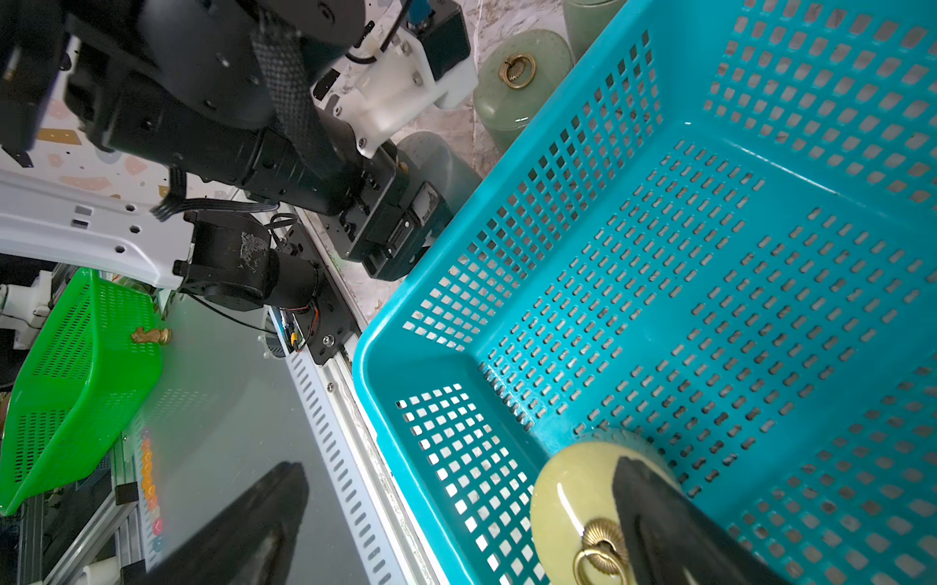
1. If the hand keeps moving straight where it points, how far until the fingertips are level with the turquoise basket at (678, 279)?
Approximately 16.3 cm.
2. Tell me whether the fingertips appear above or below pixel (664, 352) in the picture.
In the picture, the fingertips are below pixel (664, 352).
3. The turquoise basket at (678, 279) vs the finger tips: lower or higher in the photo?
In the photo, the turquoise basket at (678, 279) appears higher than the finger tips.
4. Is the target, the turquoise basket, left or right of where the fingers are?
The turquoise basket? right.
